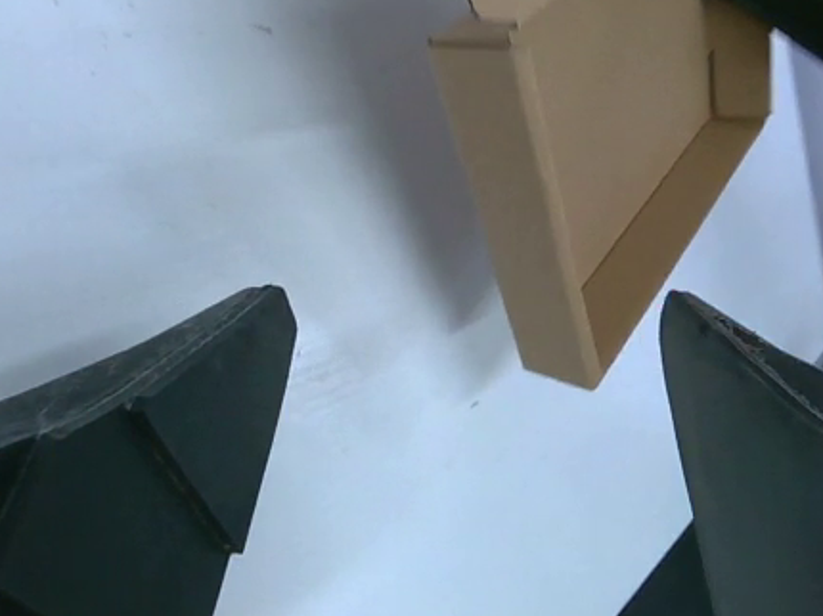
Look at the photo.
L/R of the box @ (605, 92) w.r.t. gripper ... right
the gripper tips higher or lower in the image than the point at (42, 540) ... higher
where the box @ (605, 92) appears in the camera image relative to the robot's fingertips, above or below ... above
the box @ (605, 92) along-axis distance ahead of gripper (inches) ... 5.5
